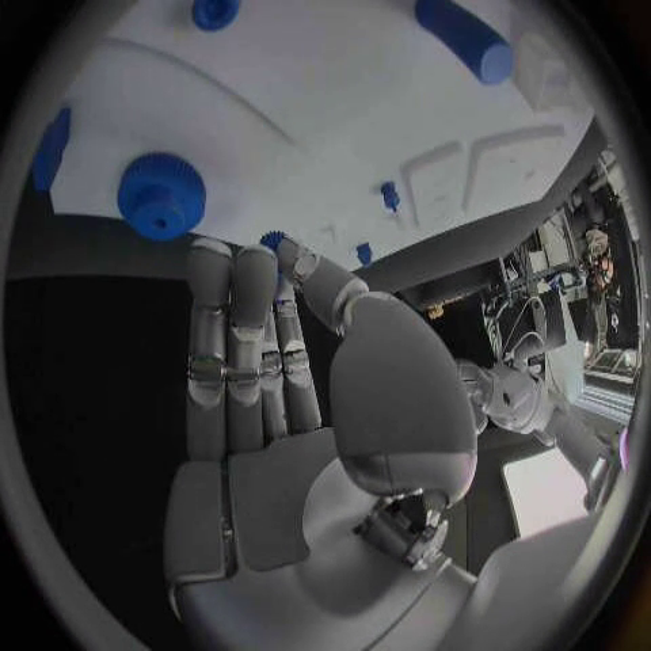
Estimate the distance from the camera to the spot at pixel (332, 144). Reply in plain English.
Answer:
3.7 inches.
Depth of the spot at pixel (347, 130) from the viewer? Reply in plain English.
Answer:
About 3.3 inches.
What's the z-distance of the spot at pixel (301, 233) from the camera? Reply in plain English.
Answer:
Roughly 7.3 inches.
In this picture, how far from the camera is the spot at pixel (242, 182)? Reply in plain English.
Answer:
Looks like 4.1 inches.
the spot at pixel (345, 239) vs the spot at pixel (296, 145), which is further away
Reply in plain English.
Answer:
It's the spot at pixel (345, 239).
Let me know the depth of the spot at pixel (297, 213). Reply in plain English.
Answer:
Looks like 6.0 inches.
how far is the spot at pixel (301, 233) from the spot at pixel (296, 145) in real life
Reply in plain English.
Answer:
Best guess: 3.8 inches.
